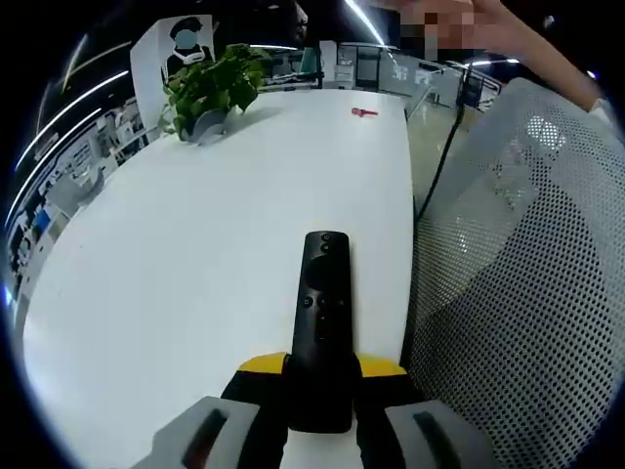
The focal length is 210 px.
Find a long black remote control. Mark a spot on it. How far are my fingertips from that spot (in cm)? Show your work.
Where the fingertips would meet: pixel (319, 330), depth ≈ 12.4 cm
Long black remote control: pixel (322, 359), depth ≈ 10.1 cm
Forward = object depth − fingertip depth = 10.1 − 12.4 = -2.3 cm
Right of the fingertips ≈ 0.2 cm
Down from the fingertips ≈ 0.8 cm
Total distance = √(forward² + right² + down²) = √((-2.3)² + 0.2² + 0.8²) = 2.4 cm
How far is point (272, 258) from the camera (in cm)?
18.1
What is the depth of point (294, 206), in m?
0.227
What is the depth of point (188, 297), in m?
0.154
